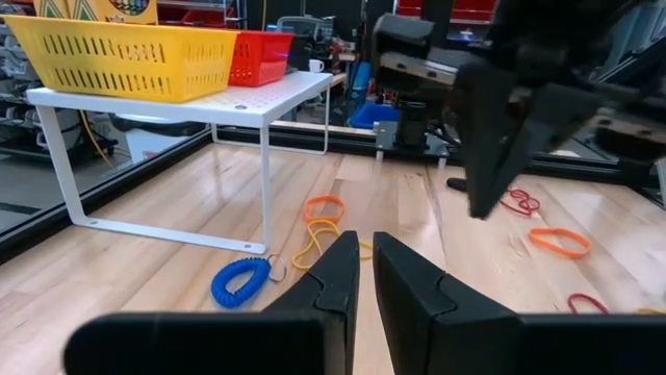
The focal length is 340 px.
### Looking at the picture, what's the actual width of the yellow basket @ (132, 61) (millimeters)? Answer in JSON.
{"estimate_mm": 58}

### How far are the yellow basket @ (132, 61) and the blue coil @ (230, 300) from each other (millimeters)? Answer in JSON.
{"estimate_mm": 196}

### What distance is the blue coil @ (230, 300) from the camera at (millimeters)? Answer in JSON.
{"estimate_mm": 255}

